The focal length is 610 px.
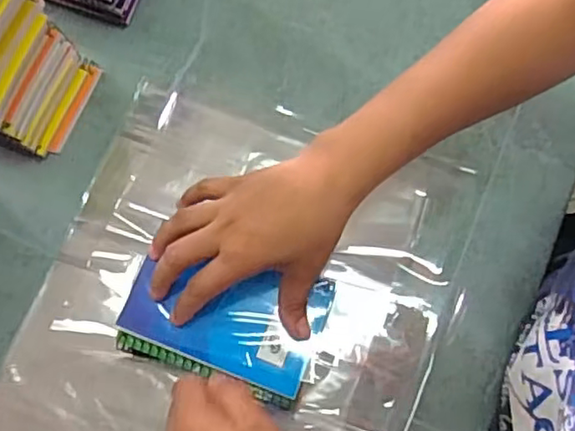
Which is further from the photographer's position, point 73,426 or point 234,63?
point 234,63

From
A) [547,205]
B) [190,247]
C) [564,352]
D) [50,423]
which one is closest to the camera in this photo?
[564,352]

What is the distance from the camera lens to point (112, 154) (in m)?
0.501

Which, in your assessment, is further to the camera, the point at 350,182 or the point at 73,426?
the point at 73,426

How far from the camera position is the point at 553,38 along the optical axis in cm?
34.5

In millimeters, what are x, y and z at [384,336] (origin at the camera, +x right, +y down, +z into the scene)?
(76, 94, 477)

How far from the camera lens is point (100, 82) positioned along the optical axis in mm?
518

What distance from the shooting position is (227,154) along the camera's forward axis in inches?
20.02

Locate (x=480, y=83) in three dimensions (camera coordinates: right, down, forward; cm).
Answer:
(11.4, -7.7, 35.8)

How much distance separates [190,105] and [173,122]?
0.80 inches

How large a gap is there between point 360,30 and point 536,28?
0.209 metres

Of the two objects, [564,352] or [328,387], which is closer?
[564,352]

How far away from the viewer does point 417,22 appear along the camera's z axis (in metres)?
0.538

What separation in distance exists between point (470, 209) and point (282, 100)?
18.1 centimetres

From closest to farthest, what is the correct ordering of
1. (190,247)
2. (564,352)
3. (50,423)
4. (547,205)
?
(564,352) → (190,247) → (50,423) → (547,205)

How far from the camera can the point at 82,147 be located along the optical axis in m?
0.505

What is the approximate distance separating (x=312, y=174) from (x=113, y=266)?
21.6 cm

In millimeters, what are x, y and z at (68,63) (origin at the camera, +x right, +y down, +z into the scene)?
(-174, -121, 487)

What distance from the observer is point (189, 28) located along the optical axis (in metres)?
0.534

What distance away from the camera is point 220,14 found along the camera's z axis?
1.765 ft

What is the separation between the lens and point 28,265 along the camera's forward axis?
48.4 cm

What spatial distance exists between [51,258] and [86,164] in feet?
0.265

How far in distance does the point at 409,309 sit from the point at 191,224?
0.632 ft
